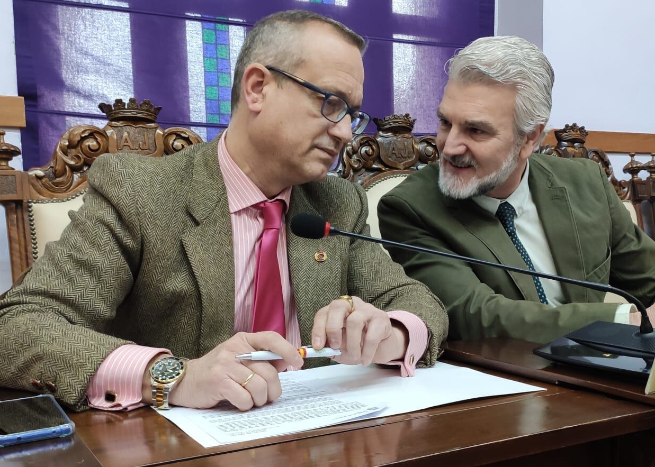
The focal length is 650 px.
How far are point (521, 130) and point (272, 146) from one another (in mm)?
658

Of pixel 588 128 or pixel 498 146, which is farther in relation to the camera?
pixel 588 128

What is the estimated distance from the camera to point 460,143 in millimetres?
1508

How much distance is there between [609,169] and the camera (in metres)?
2.28

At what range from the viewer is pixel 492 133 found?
1.50m

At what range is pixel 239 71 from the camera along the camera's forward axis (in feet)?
4.18

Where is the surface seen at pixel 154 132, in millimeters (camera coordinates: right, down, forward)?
(-440, -258, 1627)

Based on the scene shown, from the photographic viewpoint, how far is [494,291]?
139cm

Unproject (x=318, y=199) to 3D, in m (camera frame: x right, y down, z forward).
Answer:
(-0.02, -0.07, 1.32)

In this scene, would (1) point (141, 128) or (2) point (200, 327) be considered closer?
(2) point (200, 327)

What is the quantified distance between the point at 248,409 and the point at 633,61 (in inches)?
123

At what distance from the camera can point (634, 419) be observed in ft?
2.38

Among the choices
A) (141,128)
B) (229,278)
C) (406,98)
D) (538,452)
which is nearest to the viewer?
(538,452)

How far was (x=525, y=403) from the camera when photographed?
76 centimetres

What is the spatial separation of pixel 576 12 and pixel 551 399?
2.73 metres

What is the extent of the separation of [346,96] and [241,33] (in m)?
1.43

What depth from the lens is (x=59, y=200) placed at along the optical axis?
1535mm

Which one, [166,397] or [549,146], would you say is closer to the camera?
[166,397]

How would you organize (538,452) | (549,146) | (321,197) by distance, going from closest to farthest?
(538,452) → (321,197) → (549,146)

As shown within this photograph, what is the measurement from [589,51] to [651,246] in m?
1.75

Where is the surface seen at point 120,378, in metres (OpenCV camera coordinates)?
(-0.25, 0.17, 0.77)

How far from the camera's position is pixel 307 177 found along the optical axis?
47.5 inches

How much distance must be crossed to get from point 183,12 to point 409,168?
110cm
